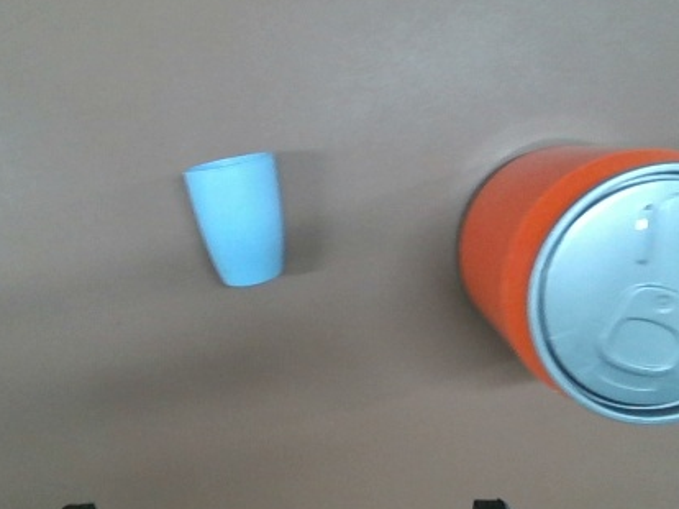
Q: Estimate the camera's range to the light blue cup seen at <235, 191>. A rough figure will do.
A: 52 cm
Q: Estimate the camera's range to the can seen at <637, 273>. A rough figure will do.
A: 40 cm
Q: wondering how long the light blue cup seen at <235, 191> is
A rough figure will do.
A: 11 cm
